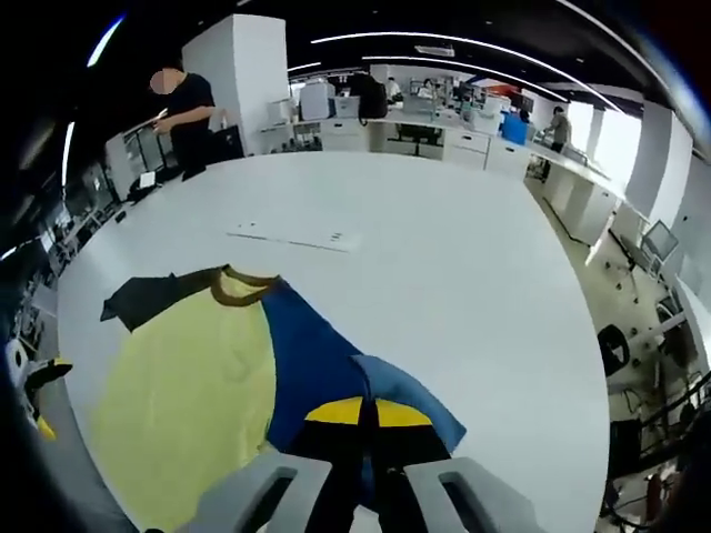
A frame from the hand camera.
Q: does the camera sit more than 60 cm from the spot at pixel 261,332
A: No
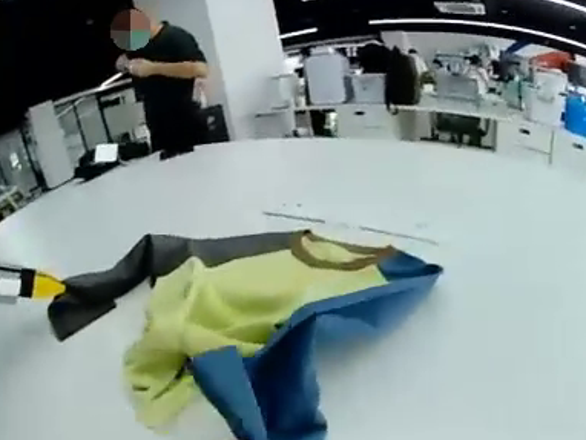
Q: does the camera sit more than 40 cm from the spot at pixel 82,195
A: Yes
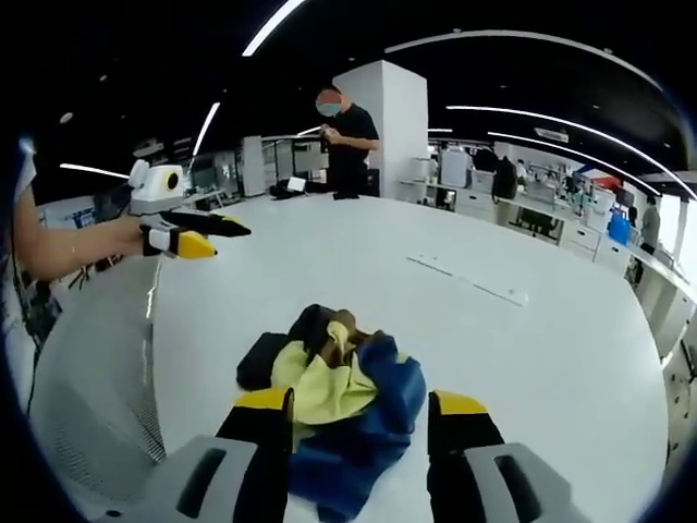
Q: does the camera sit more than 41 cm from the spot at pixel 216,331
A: No
